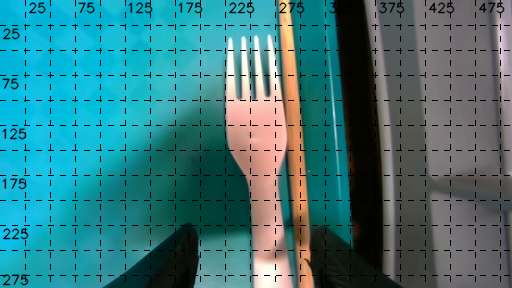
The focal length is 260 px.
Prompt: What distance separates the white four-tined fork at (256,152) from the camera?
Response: 11.2 cm.

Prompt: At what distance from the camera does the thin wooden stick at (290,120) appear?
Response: 11.4 cm.

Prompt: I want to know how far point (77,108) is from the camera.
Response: 11.1 cm.

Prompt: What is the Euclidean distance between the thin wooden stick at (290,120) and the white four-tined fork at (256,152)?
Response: 2.0 cm.

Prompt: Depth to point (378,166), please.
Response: 11.8 cm.

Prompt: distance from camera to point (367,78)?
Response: 11.7 cm.

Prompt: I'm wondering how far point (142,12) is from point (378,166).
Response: 12.5 cm.

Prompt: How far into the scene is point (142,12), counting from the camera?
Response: 11.2 cm.

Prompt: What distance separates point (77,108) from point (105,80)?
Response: 1.7 cm.

